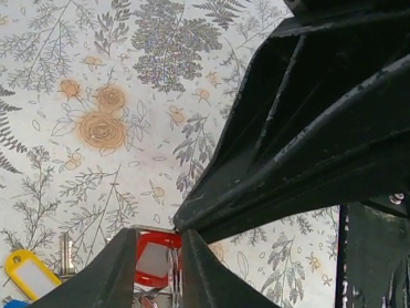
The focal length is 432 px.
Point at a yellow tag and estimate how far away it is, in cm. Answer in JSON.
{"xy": [31, 272], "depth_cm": 30.1}
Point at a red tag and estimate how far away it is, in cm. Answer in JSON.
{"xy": [156, 252], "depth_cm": 17.6}
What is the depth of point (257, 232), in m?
0.37
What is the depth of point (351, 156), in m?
0.12
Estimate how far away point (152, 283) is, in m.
0.18
